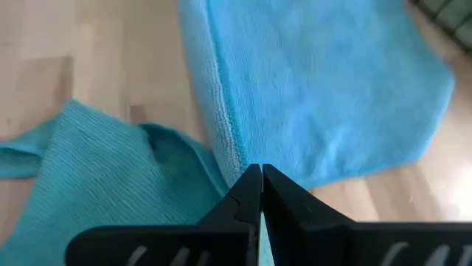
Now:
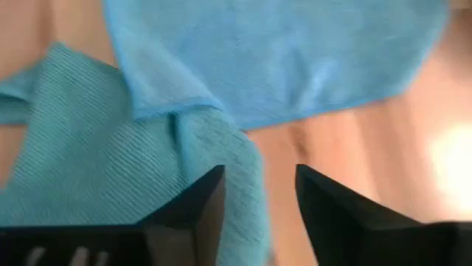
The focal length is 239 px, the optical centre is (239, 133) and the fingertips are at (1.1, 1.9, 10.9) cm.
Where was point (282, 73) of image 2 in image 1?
[297, 140]
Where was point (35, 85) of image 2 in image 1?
[47, 140]
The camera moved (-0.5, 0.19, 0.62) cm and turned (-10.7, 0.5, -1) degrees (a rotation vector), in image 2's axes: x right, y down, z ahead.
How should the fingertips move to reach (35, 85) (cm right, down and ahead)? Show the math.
In image 1: (47, 140)
Lens distortion: small
Corrected for the turn = (47, 140) rotated by (10.7, -0.5, 1) degrees = (41, 91)
Parallax in x = 41 - 35 = 6 px, too small to triangulate
Depth by eye: about 16.1 cm
Right of the camera: about -14.0 cm
Down from the camera: about -3.3 cm
From the fingertips = (right, down, depth) - fingertips = (-14.0, -3.3, 16.1) - (1.1, 1.9, 10.9) = (-15.1, -5.2, 5.2) cm
Would closing now pinch that exact spot? no
